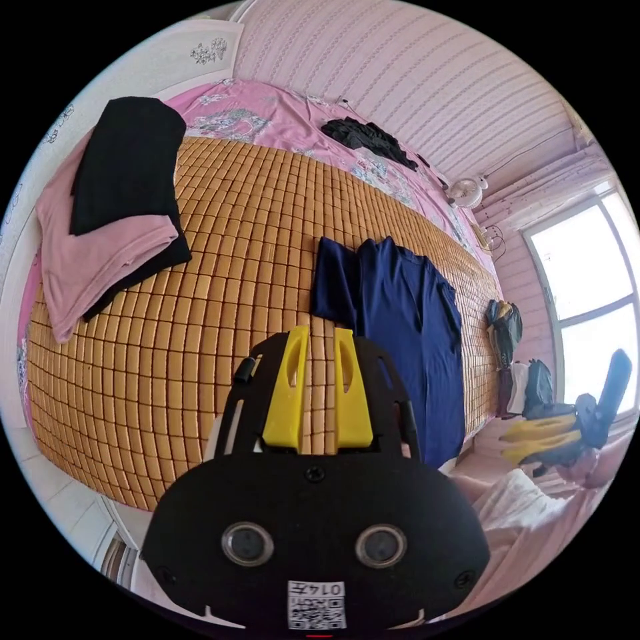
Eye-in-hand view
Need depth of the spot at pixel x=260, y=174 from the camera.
0.391 meters

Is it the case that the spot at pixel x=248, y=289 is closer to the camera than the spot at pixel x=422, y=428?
Yes

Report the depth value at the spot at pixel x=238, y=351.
0.290 meters

